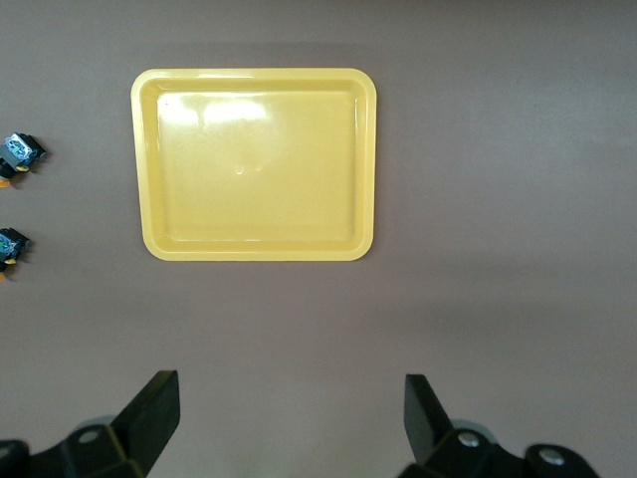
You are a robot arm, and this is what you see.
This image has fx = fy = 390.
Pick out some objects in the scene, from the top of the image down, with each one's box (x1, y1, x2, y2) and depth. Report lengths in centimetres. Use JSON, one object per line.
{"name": "yellow plastic tray", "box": [131, 69, 376, 261], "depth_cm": 56.8}
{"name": "black blue toy car", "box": [0, 132, 46, 187], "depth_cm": 53.6}
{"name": "black blue toy car", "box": [0, 228, 30, 280], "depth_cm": 56.4}

